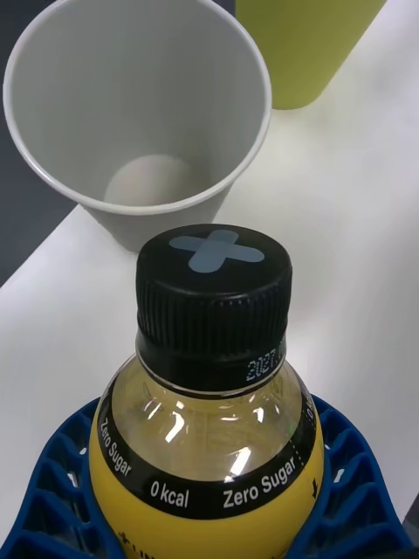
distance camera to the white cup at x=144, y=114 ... 425 mm.
